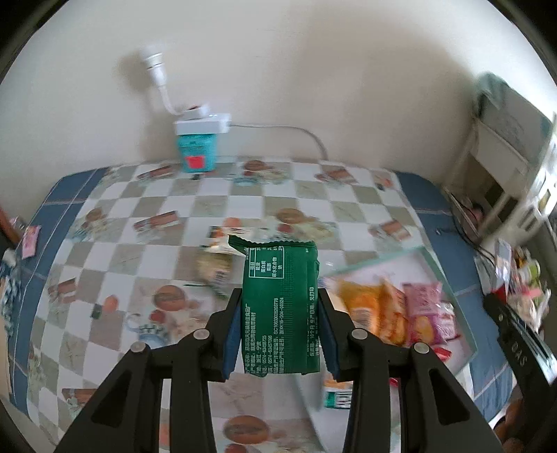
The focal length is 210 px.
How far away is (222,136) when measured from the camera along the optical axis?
45.0 cm

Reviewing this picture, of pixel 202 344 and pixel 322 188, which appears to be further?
pixel 322 188

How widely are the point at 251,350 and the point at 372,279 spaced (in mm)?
270

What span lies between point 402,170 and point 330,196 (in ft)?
1.027

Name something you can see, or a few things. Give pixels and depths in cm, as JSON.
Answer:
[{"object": "green snack packet", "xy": [281, 307], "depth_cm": 10.1}, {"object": "white power strip", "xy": [203, 125], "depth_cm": 36.6}]

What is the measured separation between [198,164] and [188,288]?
0.921 ft

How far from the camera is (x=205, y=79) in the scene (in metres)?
0.335

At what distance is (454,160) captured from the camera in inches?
19.14

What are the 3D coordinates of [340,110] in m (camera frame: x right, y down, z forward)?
(0.147, -0.296, 0.415)

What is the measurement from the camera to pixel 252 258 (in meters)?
0.110

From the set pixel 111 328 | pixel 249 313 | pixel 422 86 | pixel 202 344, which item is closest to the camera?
pixel 202 344

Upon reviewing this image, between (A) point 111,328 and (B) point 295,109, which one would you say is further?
(B) point 295,109

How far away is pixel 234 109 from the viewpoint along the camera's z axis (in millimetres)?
401

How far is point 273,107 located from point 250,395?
51.3cm

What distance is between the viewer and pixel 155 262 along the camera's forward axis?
0.296m

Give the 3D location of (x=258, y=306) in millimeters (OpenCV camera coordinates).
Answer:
(-9, 33, 101)

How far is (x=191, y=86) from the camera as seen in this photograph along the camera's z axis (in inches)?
13.43

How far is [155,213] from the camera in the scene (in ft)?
1.177
